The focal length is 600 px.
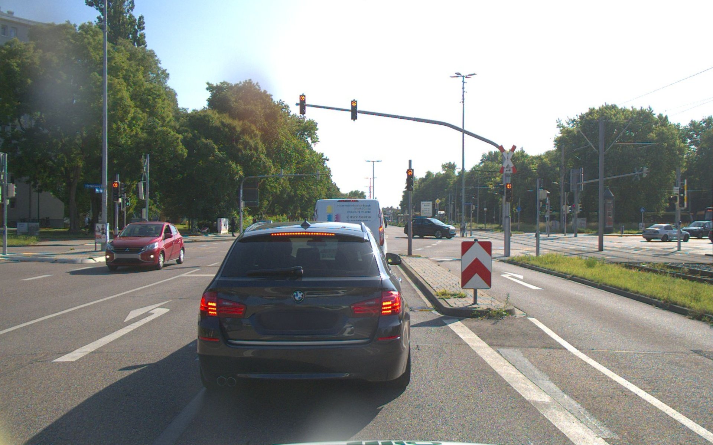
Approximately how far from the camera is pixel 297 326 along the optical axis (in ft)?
14.8

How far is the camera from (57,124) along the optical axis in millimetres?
51558

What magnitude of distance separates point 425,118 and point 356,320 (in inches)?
917

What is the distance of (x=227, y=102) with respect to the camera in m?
64.0

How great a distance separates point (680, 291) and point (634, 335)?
483cm

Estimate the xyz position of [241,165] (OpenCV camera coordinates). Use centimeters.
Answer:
(-1214, -514, 6035)

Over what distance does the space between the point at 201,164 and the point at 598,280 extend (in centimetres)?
5675

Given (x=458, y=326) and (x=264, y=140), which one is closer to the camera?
(x=458, y=326)

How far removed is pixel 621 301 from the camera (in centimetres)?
1186

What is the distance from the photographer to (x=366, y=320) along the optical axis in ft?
14.9

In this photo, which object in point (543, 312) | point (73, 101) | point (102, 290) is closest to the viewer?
point (543, 312)

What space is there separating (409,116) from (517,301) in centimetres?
1701

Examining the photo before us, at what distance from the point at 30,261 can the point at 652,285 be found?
22318mm

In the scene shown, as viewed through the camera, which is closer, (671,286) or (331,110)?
(671,286)

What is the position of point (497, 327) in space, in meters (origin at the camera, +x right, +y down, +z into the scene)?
(2.02, 1.54, 8.94)

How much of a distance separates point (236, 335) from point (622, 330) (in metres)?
6.22

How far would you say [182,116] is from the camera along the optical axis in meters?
59.0

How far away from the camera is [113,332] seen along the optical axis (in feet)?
27.2

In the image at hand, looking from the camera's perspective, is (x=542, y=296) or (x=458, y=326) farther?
(x=542, y=296)

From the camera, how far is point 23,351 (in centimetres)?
715

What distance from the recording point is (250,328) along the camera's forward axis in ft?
14.8

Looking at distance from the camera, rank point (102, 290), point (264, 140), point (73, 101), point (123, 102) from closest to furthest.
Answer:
1. point (102, 290)
2. point (123, 102)
3. point (73, 101)
4. point (264, 140)

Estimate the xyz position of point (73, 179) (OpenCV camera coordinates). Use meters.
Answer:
(-25.70, -3.33, 53.39)
